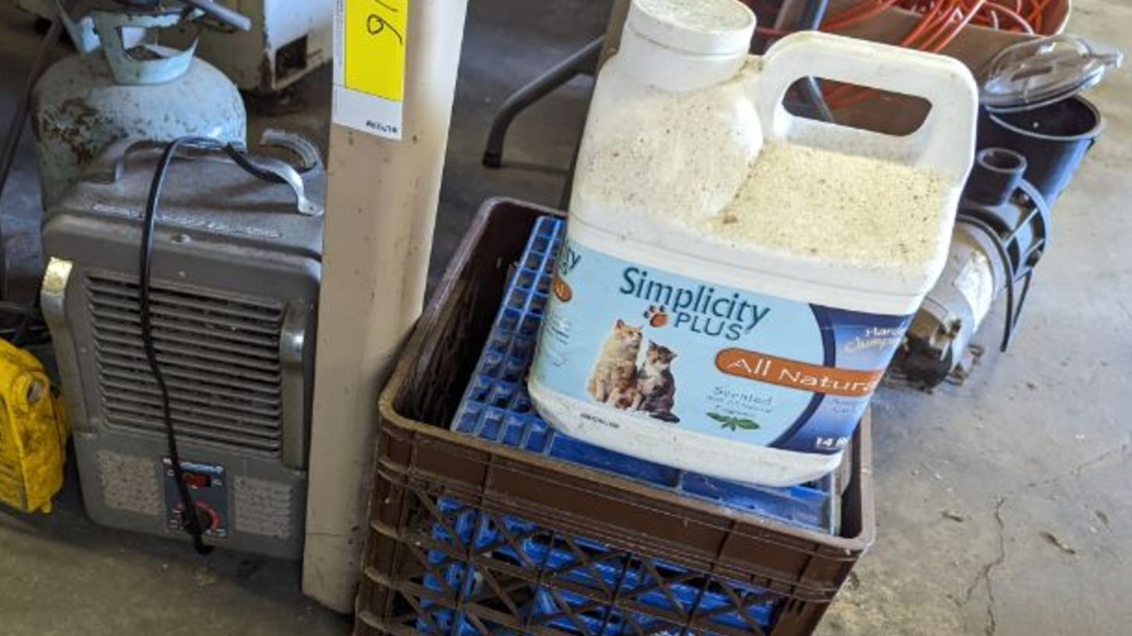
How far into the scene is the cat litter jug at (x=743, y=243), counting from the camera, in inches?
I'd estimate 36.6 in.
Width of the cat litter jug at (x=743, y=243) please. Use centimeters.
Approximately 22.5 cm.
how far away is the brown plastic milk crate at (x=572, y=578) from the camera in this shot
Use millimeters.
About 1061 mm from the camera.
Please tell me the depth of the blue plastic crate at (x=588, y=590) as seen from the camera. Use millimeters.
Close to 1054 mm.
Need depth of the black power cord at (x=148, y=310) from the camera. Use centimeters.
It's roughly 113.8 cm from the lens.
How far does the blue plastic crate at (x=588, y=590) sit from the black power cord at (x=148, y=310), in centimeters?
38.8 cm
